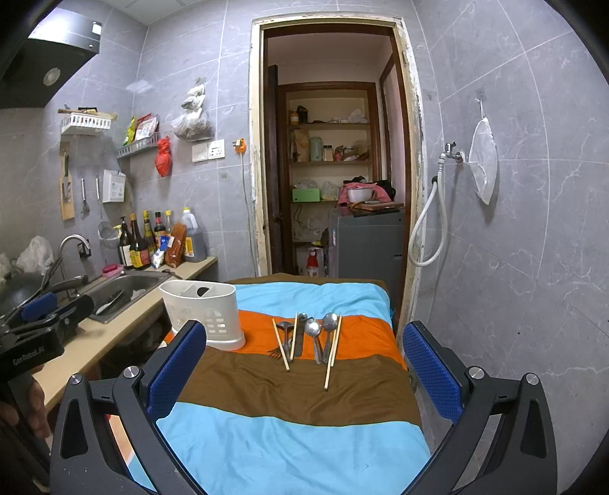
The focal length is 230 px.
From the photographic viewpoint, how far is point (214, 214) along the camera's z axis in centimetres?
102.9

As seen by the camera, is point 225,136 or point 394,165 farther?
point 394,165

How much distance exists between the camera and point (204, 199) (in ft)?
3.318

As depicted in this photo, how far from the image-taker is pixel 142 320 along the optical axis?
1.832 ft

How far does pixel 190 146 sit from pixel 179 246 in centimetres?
47.9

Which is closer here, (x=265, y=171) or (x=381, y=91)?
(x=265, y=171)

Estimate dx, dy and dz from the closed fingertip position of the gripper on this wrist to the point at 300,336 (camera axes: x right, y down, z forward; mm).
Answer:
(-5, 142, 359)

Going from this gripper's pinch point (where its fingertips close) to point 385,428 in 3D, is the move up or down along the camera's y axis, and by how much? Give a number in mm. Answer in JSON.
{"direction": "down", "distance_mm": 210}

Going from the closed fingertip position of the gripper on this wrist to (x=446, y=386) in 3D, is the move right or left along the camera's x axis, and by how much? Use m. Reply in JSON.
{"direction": "right", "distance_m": 0.053}

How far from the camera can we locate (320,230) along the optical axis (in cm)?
223.1

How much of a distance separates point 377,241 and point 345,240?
0.649 feet

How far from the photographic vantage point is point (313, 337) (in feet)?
1.589

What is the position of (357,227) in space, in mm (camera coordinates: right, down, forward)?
(322, -160, 1341)

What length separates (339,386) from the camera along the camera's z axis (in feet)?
1.118

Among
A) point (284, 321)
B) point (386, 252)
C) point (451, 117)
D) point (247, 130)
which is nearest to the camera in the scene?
point (284, 321)

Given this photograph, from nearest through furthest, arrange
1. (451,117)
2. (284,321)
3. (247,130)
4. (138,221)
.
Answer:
(284,321)
(451,117)
(247,130)
(138,221)

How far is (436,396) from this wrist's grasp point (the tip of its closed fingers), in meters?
0.082

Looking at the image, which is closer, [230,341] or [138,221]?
[230,341]

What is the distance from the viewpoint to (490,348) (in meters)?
0.513

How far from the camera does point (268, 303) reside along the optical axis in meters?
0.617

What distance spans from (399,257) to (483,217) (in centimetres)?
80.6

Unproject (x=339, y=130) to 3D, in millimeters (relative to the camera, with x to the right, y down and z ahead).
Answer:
(374, -1231, 2081)

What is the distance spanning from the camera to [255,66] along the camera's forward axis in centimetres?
81.0

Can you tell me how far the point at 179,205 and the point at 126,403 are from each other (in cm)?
116.4

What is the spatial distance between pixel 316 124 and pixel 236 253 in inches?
63.95

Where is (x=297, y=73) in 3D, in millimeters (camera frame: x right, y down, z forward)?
(-46, -1791, 1807)

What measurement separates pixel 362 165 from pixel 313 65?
116.6 cm
